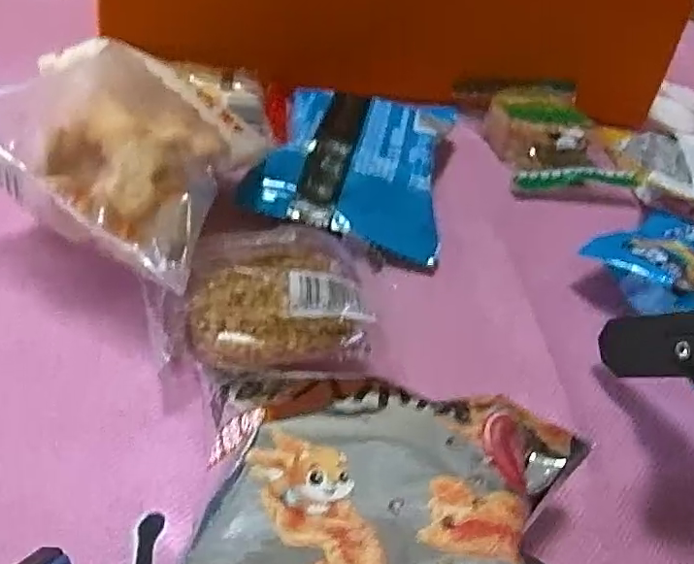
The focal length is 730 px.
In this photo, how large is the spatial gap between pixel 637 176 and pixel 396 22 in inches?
4.90

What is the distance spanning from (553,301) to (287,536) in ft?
0.51

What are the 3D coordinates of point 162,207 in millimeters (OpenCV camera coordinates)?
(-51, -22, 198)

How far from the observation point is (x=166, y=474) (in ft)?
0.57

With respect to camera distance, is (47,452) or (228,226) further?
(228,226)

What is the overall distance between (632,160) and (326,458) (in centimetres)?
24.4

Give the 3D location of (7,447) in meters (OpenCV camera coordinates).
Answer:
(-0.088, 0.041, 0.169)

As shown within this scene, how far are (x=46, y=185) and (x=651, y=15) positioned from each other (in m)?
0.29

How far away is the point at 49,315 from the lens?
205mm

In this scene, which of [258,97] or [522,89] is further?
[522,89]

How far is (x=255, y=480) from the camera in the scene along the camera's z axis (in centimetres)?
13.6

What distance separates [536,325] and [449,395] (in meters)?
0.05

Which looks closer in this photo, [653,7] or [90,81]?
[90,81]

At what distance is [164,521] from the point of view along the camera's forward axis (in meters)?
0.16

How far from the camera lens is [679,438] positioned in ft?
0.70

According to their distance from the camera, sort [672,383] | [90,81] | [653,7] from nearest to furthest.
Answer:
[90,81], [672,383], [653,7]

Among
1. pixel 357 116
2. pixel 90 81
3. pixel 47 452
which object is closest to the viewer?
pixel 47 452

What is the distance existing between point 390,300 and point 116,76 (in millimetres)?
110

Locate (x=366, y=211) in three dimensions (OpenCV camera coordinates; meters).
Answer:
(0.007, -0.024, 0.245)

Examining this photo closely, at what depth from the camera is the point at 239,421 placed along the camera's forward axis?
0.15 meters

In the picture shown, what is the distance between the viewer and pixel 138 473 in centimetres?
17.2

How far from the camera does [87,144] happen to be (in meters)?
0.19

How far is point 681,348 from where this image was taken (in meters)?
0.18
